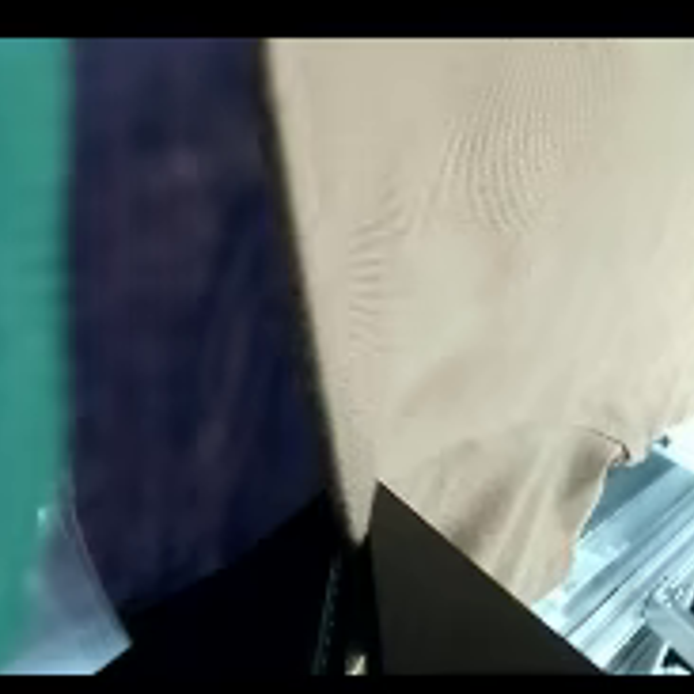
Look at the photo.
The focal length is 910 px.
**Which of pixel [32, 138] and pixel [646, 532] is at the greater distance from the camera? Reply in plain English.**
When pixel [32, 138] and pixel [646, 532] are compared by camera distance, the farther is pixel [646, 532].

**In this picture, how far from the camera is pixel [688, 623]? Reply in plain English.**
Pixel [688, 623] has a depth from the camera of 525 mm.

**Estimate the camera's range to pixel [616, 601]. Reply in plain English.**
Pixel [616, 601] has a depth from the camera of 527 mm.

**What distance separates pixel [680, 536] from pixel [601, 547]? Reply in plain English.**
The distance of pixel [680, 536] from pixel [601, 547] is about 156 mm.

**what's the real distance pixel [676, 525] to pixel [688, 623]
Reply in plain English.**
Going straight from pixel [676, 525] to pixel [688, 623] covers 84 mm.

